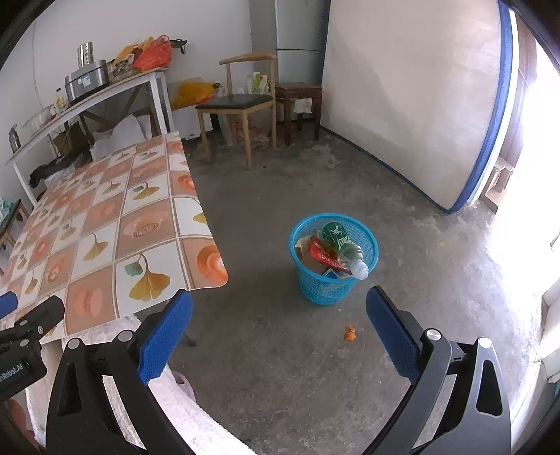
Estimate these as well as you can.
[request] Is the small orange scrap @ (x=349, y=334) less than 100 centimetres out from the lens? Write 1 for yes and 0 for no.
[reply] 1
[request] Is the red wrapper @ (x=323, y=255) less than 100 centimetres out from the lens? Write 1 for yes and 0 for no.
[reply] 1
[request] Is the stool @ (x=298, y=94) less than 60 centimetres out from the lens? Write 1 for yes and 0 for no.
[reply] 0
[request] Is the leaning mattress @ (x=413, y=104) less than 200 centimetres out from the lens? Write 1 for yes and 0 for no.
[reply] 1
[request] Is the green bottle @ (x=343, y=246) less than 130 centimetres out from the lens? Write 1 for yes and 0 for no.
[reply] 1
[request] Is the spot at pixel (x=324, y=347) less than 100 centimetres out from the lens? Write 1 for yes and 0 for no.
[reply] 1
